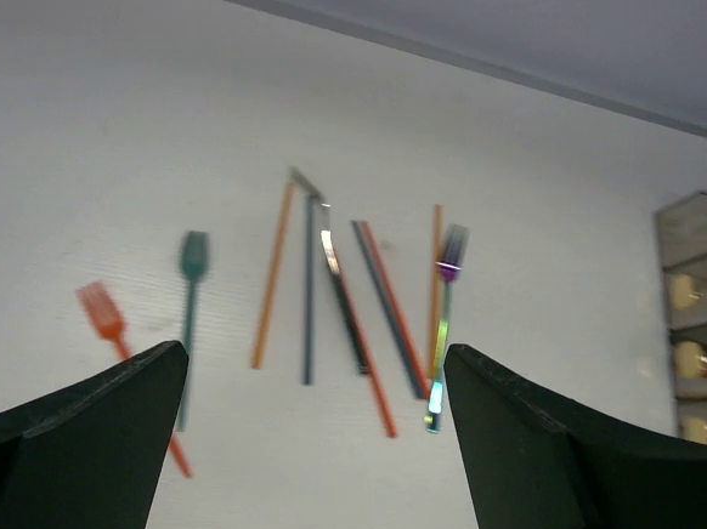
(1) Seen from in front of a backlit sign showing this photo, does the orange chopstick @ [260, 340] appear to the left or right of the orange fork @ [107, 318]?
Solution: right
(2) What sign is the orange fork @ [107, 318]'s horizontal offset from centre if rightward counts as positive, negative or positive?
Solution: negative
